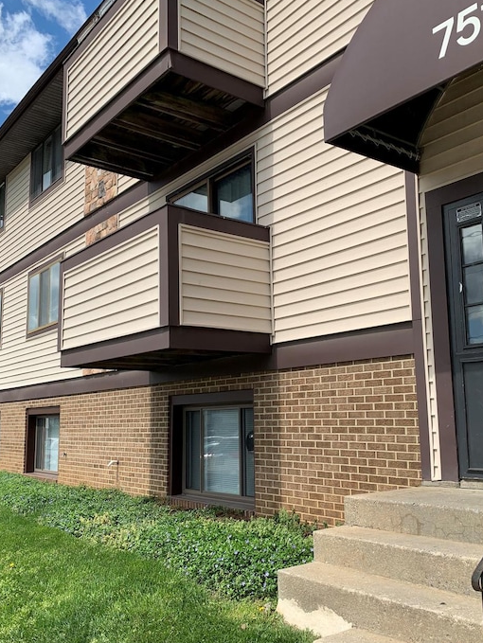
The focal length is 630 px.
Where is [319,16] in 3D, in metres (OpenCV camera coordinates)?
(0.87, -3.38, 6.98)

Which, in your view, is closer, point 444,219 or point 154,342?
point 444,219

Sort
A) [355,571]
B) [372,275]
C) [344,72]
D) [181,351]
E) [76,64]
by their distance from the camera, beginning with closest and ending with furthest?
[355,571]
[344,72]
[372,275]
[181,351]
[76,64]

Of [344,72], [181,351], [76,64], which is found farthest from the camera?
[76,64]

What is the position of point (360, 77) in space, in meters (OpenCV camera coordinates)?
(0.87, -1.78, 4.58)

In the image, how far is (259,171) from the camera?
7.60 m

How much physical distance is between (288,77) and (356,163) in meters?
1.80

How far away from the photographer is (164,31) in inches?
276

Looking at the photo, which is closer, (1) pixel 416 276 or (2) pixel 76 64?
(1) pixel 416 276

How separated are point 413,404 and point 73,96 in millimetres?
6632

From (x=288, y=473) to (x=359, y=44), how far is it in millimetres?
4234

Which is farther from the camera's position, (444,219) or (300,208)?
(300,208)

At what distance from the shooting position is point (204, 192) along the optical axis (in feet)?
28.4

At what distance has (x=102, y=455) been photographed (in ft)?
34.8

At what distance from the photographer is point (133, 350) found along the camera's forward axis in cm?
699

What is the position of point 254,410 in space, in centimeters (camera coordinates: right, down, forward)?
(15, 104, 731)

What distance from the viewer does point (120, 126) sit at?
324 inches

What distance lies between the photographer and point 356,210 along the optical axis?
622 centimetres

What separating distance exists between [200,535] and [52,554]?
1618mm

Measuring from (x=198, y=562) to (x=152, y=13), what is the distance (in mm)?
5956

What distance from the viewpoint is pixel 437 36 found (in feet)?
13.1

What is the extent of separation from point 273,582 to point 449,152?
12.4 feet

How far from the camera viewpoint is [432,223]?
5.34 m
